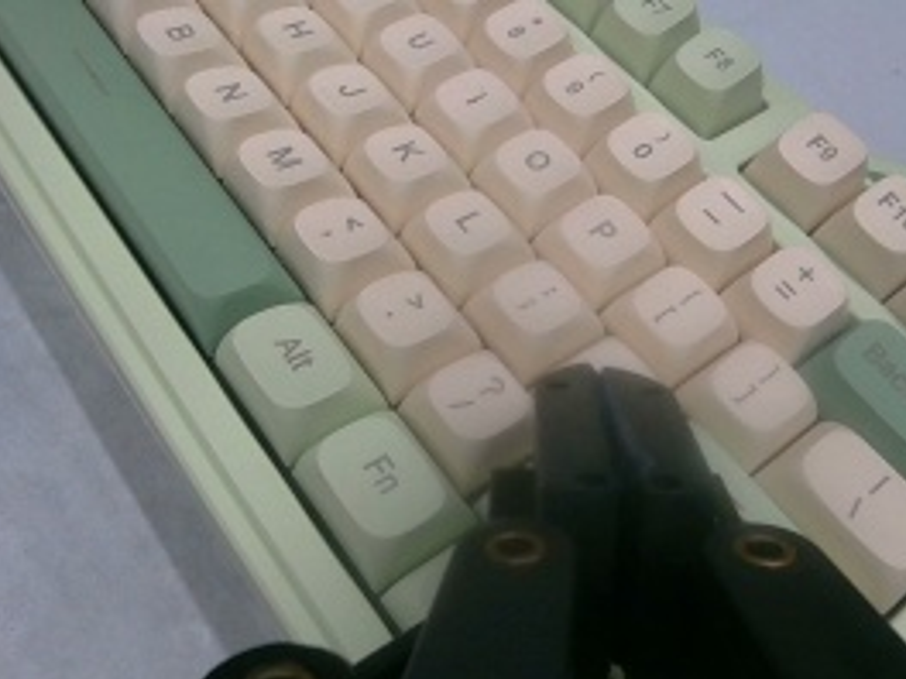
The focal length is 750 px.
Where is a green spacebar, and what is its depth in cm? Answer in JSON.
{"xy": [211, 262], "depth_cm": 11.7}
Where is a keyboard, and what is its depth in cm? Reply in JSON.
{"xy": [382, 204], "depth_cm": 13.0}
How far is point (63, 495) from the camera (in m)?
0.123
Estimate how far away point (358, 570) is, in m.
0.104
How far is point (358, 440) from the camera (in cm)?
10.5
